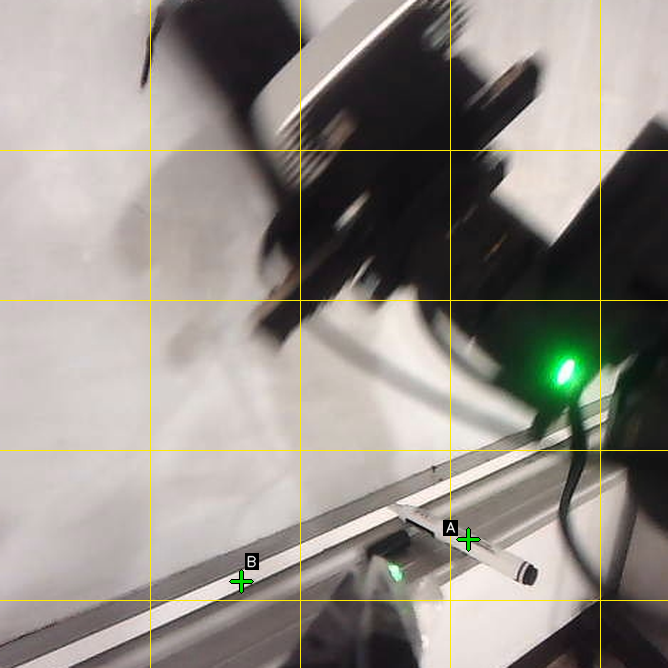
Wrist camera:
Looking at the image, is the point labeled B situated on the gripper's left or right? left
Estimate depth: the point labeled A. ~478 millimetres
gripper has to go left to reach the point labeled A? no
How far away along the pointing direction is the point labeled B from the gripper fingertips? ~232 millimetres
